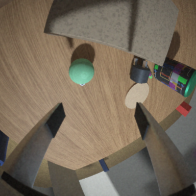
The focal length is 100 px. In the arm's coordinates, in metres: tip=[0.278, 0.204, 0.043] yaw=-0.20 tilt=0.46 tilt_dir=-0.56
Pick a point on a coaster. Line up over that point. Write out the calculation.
Coaster: pixel (136, 94)
Going straight down, the gripper lands at: (84, 83)
Offset right in the image ~ 0.136 m
Offset up in the image ~ -0.076 m
Image right, in the arm's axes = (cos(yaw), sin(yaw)) = (cos(-0.20), sin(-0.20)) = (0.980, -0.199)
Image up, in the arm's axes = (-sin(yaw), cos(yaw)) = (0.199, 0.980)
Move = offset right * image right + offset up * image up = 0.136 * (0.980, -0.199) + (-0.076) * (0.199, 0.980) = (0.118, -0.102) m
New position = tip + move = (0.278, 0.204) + (0.118, -0.102) = (0.396, 0.102) m
Length of the move = sqrt(0.118**2 + (-0.102)**2) = 0.156 m
Lined up already (within 0.02 m)? 0.156 >= 0.02, so no
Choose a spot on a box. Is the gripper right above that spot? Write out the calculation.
Box: pixel (117, 24)
Going straight down, the gripper lands at: (84, 83)
Offset right in the image ~ 0.042 m
Offset up in the image ~ 0.083 m
Image right, in the arm's axes = (cos(yaw), sin(yaw)) = (cos(-0.20), sin(-0.20)) = (0.980, -0.199)
Image up, in the arm's axes = (-sin(yaw), cos(yaw)) = (0.199, 0.980)
Move = offset right * image right + offset up * image up = 0.042 * (0.980, -0.199) + 0.083 * (0.199, 0.980) = (0.058, 0.073) m
New position = tip + move = (0.278, 0.204) + (0.058, 0.073) = (0.336, 0.277) m
Length of the move = sqrt(0.058**2 + 0.073**2) = 0.093 m
Lined up (within 0.02 m)? 0.093 >= 0.02, so no
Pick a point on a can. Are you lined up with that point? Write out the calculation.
Can: pixel (176, 76)
Going straight down, the gripper lands at: (84, 83)
Offset right in the image ~ 0.188 m
Offset up in the image ~ 0.002 m
Image right, in the arm's axes = (cos(yaw), sin(yaw)) = (cos(-0.20), sin(-0.20)) = (0.980, -0.199)
Image up, in the arm's axes = (-sin(yaw), cos(yaw)) = (0.199, 0.980)
Move = offset right * image right + offset up * image up = 0.188 * (0.980, -0.199) + 0.002 * (0.199, 0.980) = (0.185, -0.035) m
New position = tip + move = (0.278, 0.204) + (0.185, -0.035) = (0.463, 0.169) m
Length of the move = sqrt(0.185**2 + (-0.035)**2) = 0.188 m
Lined up (within 0.02 m)? 0.188 >= 0.02, so no
